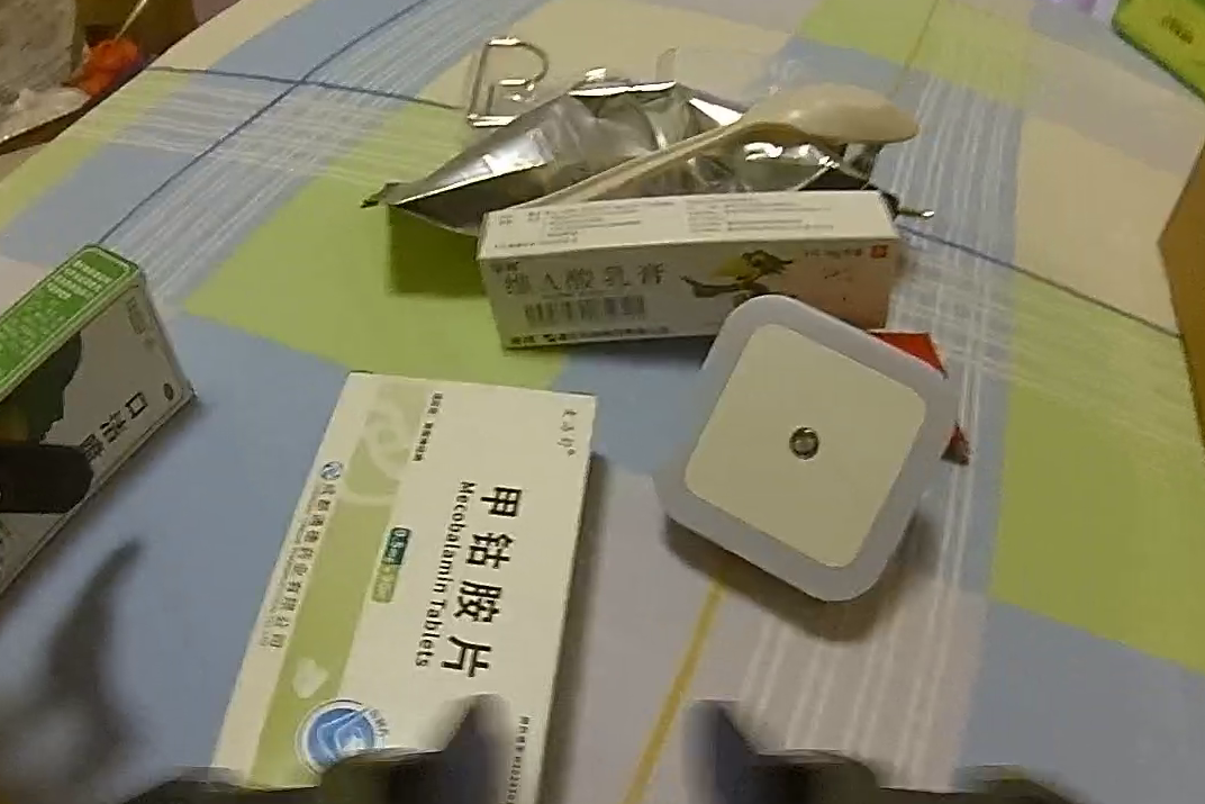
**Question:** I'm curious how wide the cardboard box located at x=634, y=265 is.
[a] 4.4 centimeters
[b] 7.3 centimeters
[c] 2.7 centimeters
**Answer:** [a] 4.4 centimeters

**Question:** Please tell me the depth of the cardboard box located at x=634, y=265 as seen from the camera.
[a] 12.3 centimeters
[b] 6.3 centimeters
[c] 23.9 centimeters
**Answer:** [c] 23.9 centimeters

